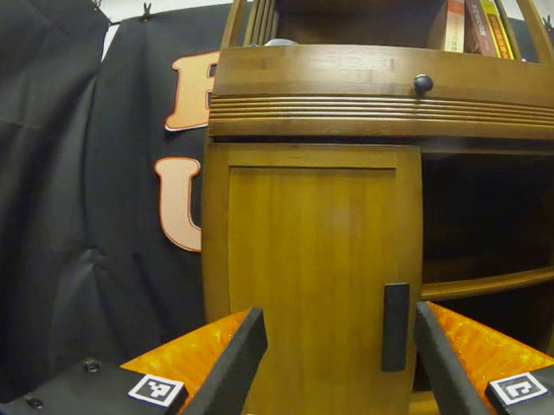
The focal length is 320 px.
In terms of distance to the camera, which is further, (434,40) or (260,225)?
(434,40)

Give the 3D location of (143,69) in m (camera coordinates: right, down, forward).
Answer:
(-0.543, -0.567, 1.040)

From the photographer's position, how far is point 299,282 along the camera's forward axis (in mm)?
392

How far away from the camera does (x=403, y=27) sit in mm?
743

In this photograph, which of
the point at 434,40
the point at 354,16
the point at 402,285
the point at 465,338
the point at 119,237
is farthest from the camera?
the point at 119,237

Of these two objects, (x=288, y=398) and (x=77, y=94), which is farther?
(x=77, y=94)

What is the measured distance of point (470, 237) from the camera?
65.2 cm

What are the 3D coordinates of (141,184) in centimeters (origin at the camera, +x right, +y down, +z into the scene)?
(-47.7, -7.5, 103.6)

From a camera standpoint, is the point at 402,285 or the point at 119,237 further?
the point at 119,237

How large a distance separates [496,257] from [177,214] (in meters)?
0.903

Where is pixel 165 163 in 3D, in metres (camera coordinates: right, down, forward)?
(-0.371, -0.150, 0.988)

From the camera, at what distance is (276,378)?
1.307 ft

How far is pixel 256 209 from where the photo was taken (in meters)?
0.401

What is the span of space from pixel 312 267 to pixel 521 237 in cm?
44.6

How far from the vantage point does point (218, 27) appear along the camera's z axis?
39.57 inches

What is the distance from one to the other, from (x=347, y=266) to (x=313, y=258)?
1.73 inches

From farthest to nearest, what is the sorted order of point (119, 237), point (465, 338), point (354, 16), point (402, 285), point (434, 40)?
point (119, 237) > point (354, 16) > point (434, 40) > point (402, 285) > point (465, 338)

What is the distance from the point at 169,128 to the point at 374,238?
2.779ft

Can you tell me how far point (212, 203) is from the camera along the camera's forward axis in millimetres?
406

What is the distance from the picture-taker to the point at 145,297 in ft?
3.516

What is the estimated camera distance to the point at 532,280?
1.096 feet

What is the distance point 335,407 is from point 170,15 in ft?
4.970

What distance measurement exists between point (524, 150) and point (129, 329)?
4.187ft
